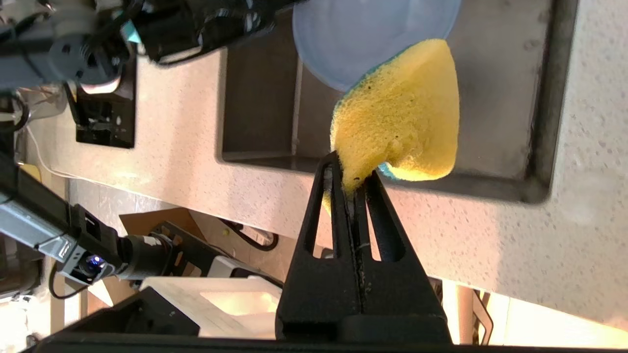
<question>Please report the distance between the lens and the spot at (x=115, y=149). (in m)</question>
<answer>0.781 m</answer>
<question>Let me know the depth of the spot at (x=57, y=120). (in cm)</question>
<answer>97.5 cm</answer>
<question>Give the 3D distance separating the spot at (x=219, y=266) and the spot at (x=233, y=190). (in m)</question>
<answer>0.151 m</answer>
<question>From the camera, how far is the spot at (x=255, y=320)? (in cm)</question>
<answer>35.6 cm</answer>
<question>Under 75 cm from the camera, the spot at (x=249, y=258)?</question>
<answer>no</answer>
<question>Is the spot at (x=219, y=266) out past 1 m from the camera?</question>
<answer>no</answer>
